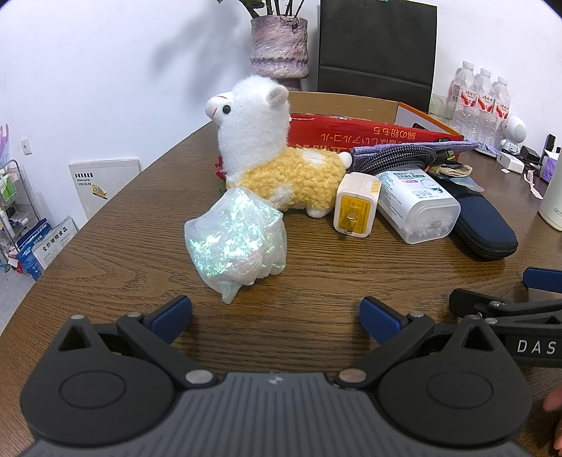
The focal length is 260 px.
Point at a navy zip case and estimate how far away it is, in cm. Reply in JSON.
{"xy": [481, 225], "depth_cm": 18.7}
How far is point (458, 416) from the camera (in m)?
0.04
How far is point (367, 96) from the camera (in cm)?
48.0
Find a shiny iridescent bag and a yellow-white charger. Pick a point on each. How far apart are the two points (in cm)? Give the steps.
Shiny iridescent bag: pixel (237, 237), depth ≈ 13.6 cm
Yellow-white charger: pixel (355, 206), depth ≈ 19.5 cm
Offset in the image plane ≈ 8.4 cm
Depth offset = 19.5 − 13.6 = 5.9 cm
Total distance = √(offset in the image plane² + depth offset²) = √(8.4² + 5.9²) = 10.3 cm
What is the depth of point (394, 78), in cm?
44.1
